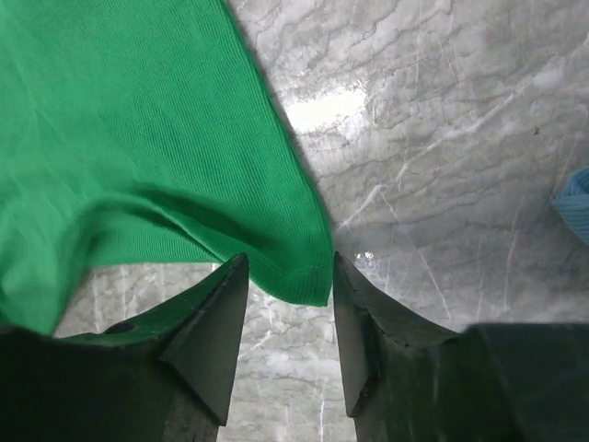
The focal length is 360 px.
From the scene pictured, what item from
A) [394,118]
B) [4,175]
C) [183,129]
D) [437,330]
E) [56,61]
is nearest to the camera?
[437,330]

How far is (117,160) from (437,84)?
0.569ft

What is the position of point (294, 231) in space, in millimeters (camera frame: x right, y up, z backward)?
(-4, -6, -177)

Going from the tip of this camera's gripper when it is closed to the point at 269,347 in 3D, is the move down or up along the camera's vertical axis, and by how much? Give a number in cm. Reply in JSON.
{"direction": "down", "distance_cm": 5.6}

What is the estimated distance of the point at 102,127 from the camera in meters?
0.207

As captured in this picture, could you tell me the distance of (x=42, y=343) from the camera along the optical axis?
3.8 cm

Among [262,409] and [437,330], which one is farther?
[262,409]

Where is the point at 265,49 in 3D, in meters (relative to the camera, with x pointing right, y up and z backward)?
(-0.017, 0.078, -0.165)

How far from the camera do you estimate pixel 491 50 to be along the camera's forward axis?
131 mm

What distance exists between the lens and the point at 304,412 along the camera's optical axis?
21.4 cm

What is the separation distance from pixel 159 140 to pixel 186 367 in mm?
150

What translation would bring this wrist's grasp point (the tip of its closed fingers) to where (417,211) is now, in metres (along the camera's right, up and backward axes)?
(0.055, 0.022, -0.008)

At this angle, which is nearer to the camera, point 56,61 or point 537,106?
point 537,106

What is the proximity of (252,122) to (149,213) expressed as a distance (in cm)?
8.4

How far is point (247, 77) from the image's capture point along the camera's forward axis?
0.168 meters

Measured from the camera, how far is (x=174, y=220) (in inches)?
7.73

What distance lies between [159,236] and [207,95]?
0.086m

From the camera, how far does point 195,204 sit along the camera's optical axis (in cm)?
19.3

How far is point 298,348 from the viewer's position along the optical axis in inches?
7.98

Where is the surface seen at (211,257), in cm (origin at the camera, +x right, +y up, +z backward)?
(-5.0, -2.1, -20.0)

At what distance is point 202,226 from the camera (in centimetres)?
19.3

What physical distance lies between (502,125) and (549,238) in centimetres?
4.8

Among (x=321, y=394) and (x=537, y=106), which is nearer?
(x=537, y=106)

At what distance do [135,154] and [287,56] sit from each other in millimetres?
101

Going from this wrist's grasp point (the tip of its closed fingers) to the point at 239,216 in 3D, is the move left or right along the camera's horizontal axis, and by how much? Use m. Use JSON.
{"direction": "left", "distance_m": 0.026}

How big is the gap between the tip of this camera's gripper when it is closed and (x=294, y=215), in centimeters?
3.3

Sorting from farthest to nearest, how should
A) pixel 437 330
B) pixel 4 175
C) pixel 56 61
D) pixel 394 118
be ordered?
pixel 4 175
pixel 56 61
pixel 394 118
pixel 437 330
